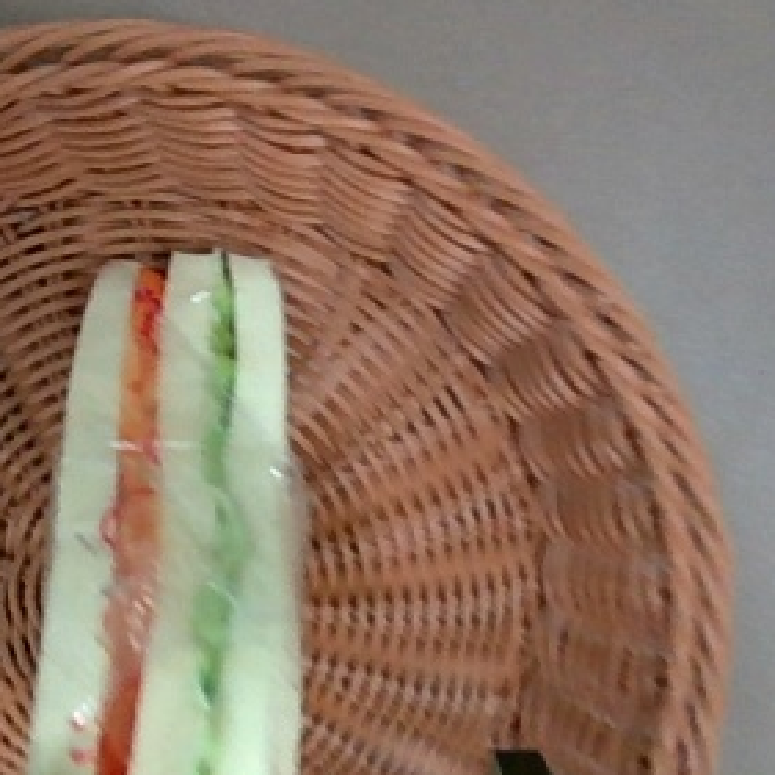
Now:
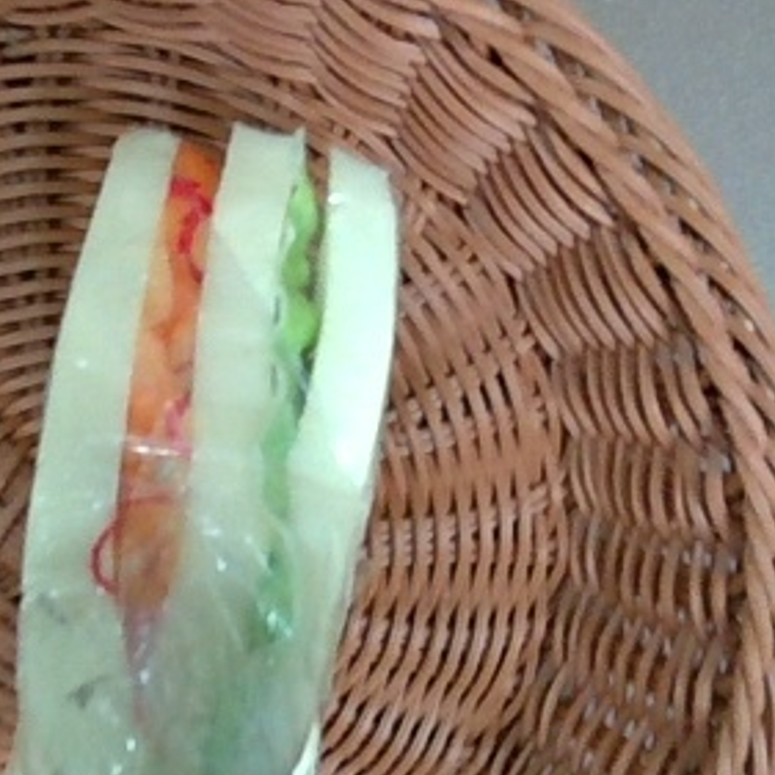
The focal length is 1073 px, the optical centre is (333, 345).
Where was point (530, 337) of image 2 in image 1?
[464, 352]
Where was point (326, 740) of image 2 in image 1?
[380, 709]
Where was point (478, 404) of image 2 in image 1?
[435, 413]
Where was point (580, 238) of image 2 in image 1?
[470, 265]
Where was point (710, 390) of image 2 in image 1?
[589, 355]
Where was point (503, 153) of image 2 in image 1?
[397, 217]
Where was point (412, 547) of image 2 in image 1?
[409, 537]
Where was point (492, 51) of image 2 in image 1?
[363, 147]
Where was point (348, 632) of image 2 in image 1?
[375, 616]
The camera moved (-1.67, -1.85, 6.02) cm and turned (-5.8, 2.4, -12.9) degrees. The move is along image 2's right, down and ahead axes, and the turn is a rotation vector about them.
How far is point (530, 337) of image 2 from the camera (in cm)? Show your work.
Same point in image 1: (464, 352)
Lens distortion: small
With the camera's turn undone = (464, 352) rotated by (5.8, -2.4, 12.9) degrees = (427, 268)
Disparity in x = 427 - 530 = -103 px
Pixels from centre = 427 - 333 = 94 px
Depth = (focal length * move right - pixels from centre * move ahead) / disparity = (1073 * (-1.67) - 94 * 6.02) / (-103) = (-1791.91 - 565.88) / (-103) = -2357.79 / (-103) = 22.9 cm
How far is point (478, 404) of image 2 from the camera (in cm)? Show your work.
Same point in image 1: (435, 413)
Lens distortion: small
With the camera's turn undone = (435, 413) rotated by (5.8, -2.4, 12.9) degrees = (384, 321)
Disparity in x = 384 - 478 = -94 px
Pixels from centre = 384 - 333 = 51 px
Depth = (focal length * move right - pixels from centre * move ahead) / disparity = (1073 * (-1.67) - 51 * 6.02) / (-94) = (-1791.91 - 307.02) / (-94) = -2098.93 / (-94) = 22.3 cm
